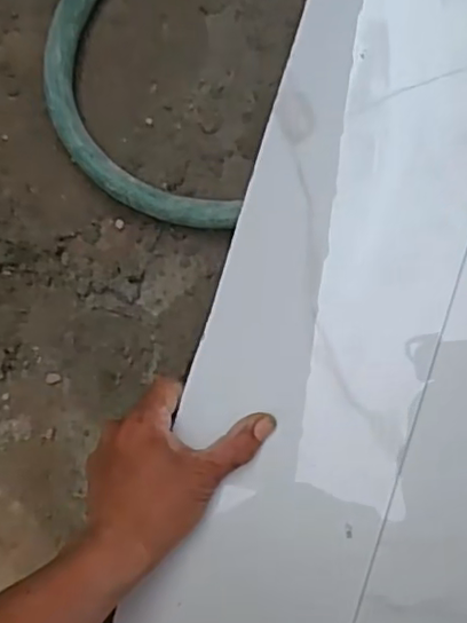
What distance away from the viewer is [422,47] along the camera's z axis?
424mm

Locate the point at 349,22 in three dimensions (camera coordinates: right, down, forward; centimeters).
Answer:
(7.4, -18.0, 43.5)

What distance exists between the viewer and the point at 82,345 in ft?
1.65

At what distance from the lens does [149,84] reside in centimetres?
51.3

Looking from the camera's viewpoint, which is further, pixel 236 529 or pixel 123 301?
pixel 123 301

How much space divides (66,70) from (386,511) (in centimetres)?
37.6

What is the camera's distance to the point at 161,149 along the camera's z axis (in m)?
0.51

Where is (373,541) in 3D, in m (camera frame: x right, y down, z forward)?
(0.086, 0.141, 0.405)

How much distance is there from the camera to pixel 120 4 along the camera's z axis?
1.733 feet

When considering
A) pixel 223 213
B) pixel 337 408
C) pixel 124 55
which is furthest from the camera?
pixel 124 55

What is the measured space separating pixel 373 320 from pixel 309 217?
77mm

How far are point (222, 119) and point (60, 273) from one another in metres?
0.16

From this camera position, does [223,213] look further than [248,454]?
Yes

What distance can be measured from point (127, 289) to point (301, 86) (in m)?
0.18

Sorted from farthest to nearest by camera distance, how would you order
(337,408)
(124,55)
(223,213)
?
(124,55)
(223,213)
(337,408)

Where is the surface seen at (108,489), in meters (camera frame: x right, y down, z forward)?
(-0.074, 0.107, 0.415)

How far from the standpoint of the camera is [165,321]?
49.2 centimetres

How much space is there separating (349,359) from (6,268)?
0.875 feet

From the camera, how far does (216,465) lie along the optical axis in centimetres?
41.7

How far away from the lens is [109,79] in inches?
20.35

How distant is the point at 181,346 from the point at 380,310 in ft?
0.49

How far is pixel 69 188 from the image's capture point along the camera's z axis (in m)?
0.52

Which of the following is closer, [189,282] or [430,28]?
[430,28]
